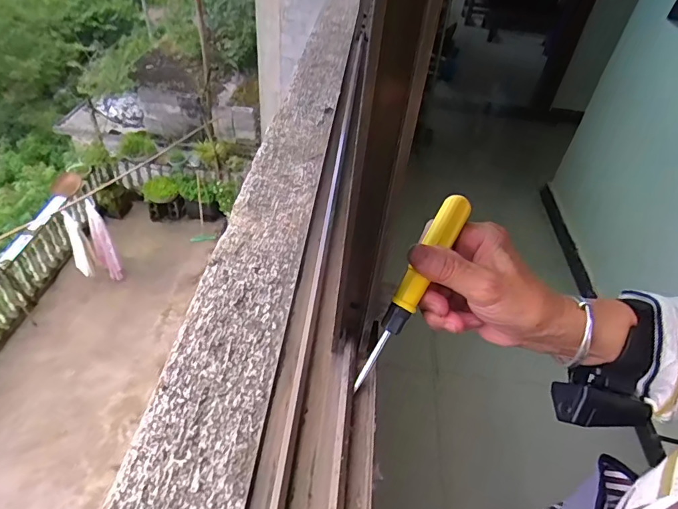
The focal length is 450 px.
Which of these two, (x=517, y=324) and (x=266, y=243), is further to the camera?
(x=266, y=243)

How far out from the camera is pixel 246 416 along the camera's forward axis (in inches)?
12.65

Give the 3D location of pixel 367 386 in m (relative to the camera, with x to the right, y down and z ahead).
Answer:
(0.020, 0.094, 0.323)

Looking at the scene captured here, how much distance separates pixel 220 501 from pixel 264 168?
37.4 centimetres

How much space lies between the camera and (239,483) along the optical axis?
289 millimetres

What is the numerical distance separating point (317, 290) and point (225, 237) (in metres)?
0.144

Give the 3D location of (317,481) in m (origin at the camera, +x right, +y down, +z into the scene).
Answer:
(-0.013, 0.142, 0.281)

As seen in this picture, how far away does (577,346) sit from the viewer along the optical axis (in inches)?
12.43

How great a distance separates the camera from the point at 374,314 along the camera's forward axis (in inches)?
13.28

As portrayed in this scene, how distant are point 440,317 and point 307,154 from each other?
32.6 centimetres

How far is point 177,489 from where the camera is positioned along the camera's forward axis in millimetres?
284

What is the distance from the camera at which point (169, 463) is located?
296mm

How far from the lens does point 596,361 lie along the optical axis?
33.2 centimetres

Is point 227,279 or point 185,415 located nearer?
point 185,415

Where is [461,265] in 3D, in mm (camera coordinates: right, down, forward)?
(82, 7, 301)

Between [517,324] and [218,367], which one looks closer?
[517,324]

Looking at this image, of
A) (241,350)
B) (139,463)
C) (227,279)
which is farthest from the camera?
(227,279)

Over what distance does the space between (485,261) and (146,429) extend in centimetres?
26.0

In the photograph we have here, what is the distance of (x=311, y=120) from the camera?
632 mm

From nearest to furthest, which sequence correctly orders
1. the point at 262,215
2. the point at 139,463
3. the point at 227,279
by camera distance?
1. the point at 139,463
2. the point at 227,279
3. the point at 262,215

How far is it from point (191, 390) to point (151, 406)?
2.9cm

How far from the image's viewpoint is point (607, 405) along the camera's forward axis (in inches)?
13.18

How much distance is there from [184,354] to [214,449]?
3.31 inches
